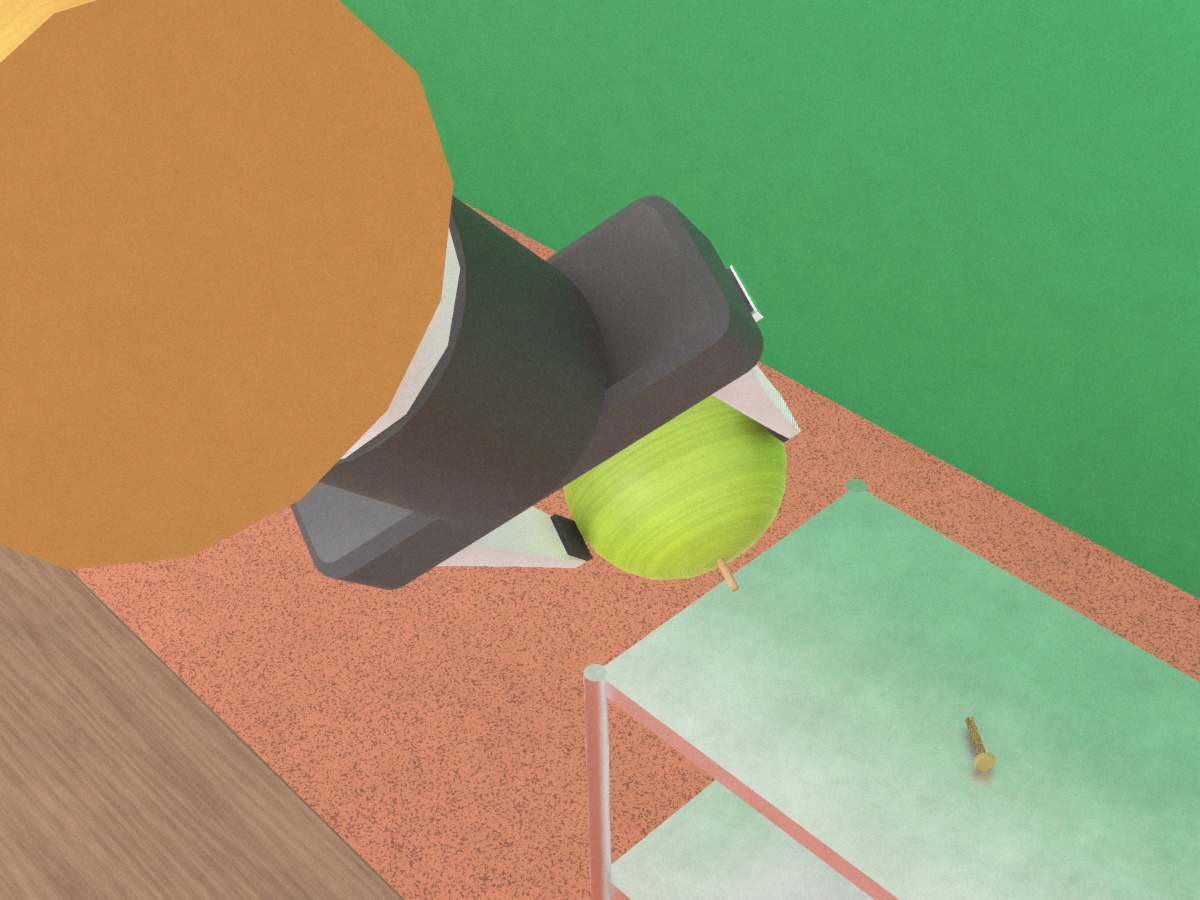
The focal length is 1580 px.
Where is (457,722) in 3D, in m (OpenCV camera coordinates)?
(-0.190, 0.363, 2.110)

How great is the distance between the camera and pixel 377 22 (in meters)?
3.143

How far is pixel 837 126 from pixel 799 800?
4.940 feet

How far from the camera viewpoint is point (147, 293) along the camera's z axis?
0.198 meters

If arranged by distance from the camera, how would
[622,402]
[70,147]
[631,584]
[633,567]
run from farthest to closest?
[631,584] → [633,567] → [622,402] → [70,147]

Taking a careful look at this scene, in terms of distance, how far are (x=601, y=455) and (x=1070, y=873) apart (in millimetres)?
770

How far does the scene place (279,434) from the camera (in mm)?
223

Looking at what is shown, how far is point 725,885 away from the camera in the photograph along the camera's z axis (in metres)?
1.305

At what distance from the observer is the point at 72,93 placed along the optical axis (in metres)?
0.178

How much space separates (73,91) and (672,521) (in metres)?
0.288

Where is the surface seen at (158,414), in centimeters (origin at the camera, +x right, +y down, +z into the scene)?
(-5.8, -0.5, 20.7)

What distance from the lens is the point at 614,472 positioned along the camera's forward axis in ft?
1.479

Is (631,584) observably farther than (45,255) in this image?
Yes

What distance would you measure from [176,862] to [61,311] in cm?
69.7

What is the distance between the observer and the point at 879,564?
125.5cm

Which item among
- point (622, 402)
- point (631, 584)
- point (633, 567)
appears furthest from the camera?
point (631, 584)

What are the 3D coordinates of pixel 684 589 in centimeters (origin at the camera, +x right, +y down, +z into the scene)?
(12.3, 20.3, 230.4)

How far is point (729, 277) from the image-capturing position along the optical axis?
36.8 centimetres

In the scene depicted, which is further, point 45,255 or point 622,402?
point 622,402

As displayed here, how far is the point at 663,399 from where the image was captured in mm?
356

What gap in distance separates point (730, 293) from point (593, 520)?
124mm

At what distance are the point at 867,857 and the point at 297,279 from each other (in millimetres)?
897

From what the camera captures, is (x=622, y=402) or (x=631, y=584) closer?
(x=622, y=402)
